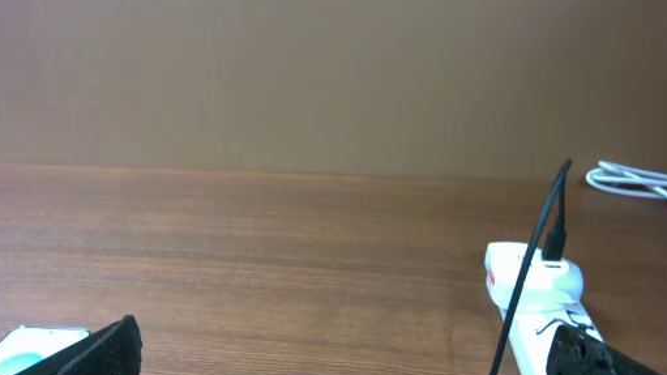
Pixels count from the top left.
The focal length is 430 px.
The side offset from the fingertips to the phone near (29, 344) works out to 25 centimeters left.
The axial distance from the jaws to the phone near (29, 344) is 17 centimeters.
